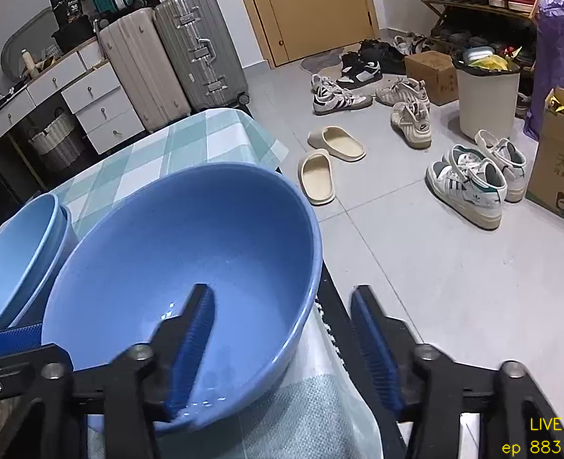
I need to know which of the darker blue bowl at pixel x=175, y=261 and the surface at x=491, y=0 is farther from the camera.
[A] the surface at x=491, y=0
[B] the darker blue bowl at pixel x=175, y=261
[A]
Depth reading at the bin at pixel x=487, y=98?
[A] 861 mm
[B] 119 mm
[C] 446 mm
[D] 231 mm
[A]
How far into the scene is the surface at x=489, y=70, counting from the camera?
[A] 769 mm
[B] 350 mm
[A]
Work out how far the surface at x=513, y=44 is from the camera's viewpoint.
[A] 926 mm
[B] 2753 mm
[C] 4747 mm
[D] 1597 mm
[A]
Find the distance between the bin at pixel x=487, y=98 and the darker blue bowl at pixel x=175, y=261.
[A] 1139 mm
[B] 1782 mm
[A]
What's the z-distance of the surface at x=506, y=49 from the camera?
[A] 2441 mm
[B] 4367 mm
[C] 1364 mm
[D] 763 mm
[D]
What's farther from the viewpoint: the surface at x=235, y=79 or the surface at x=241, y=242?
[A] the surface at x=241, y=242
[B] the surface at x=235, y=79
[B]
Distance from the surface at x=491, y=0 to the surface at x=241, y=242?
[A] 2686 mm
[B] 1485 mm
[B]
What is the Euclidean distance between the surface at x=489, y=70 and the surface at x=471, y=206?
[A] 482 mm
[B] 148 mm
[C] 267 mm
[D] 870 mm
[A]
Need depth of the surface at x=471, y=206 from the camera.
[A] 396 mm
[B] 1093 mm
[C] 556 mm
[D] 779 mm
[D]
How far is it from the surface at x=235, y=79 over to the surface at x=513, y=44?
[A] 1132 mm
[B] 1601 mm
[B]
